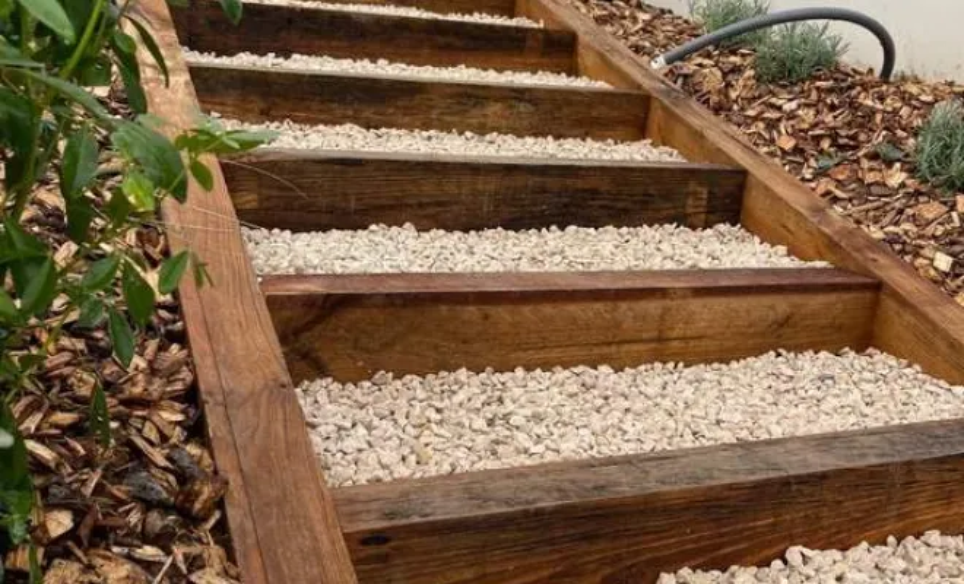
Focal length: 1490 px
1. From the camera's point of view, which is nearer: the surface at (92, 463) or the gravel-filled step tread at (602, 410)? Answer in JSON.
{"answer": "surface at (92, 463)"}
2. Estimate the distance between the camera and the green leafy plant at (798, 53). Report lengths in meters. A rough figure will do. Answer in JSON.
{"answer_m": 3.8}
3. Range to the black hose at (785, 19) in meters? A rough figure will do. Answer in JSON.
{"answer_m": 3.6}
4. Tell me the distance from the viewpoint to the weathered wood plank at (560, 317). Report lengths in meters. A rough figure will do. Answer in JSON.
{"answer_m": 2.6}
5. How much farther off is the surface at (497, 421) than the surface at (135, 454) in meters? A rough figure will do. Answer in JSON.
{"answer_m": 0.4}
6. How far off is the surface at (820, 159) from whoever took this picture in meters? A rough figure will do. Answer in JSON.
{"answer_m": 3.5}
